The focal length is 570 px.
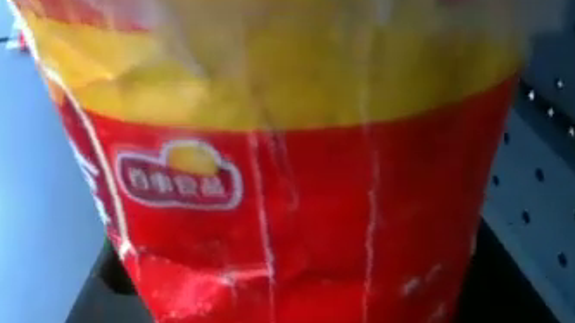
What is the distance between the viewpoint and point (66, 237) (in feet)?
0.86

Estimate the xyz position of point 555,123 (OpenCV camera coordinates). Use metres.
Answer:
(0.110, -0.016, 0.242)

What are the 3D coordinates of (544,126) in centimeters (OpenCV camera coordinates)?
(10.6, -1.5, 24.2)

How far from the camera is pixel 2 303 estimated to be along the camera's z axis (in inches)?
9.24

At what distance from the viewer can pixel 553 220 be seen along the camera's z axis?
23.8 cm

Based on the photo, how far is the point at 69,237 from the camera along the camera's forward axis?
0.861 ft

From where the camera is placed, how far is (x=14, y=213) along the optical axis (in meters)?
0.28

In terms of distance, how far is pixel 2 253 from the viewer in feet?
0.84

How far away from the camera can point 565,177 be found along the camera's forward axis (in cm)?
23.0

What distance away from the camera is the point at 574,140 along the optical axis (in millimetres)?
233

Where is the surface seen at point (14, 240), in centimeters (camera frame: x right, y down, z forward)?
(-13.2, 3.8, 26.2)

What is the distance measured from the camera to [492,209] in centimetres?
27.5
